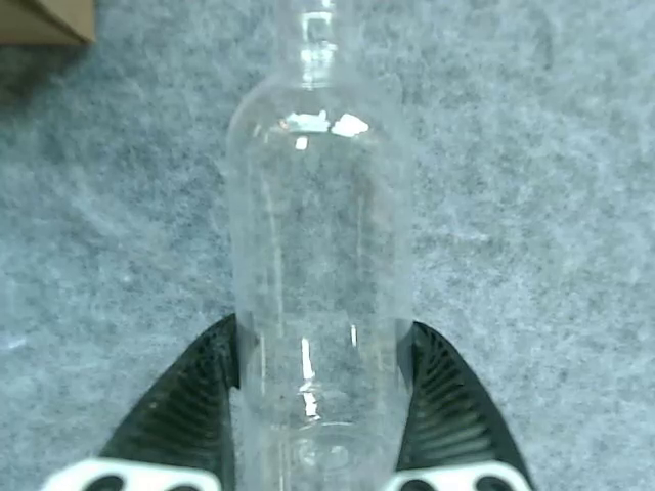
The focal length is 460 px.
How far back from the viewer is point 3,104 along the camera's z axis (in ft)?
0.506

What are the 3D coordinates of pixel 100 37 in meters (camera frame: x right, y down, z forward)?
(-0.078, -0.068, 0.151)

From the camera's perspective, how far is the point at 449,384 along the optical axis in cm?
9.9

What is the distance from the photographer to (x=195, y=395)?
0.095m

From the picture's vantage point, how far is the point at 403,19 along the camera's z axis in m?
0.156

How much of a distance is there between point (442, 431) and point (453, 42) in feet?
0.419

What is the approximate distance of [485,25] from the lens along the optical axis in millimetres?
158

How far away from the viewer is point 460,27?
15.8 centimetres

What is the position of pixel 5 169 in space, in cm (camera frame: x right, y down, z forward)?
(-11.4, -2.6, 15.8)

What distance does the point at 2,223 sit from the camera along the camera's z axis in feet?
0.527

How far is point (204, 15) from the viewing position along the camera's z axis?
151mm
